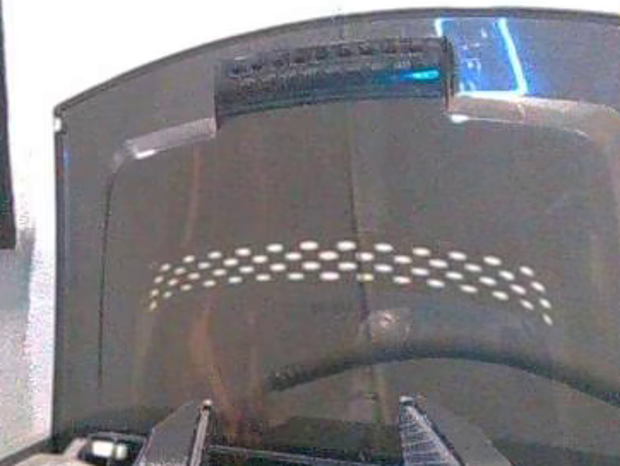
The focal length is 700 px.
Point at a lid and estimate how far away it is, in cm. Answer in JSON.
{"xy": [327, 218], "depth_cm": 42.7}
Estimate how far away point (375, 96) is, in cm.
40.1
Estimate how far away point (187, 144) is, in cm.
45.9
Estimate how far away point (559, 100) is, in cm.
36.7
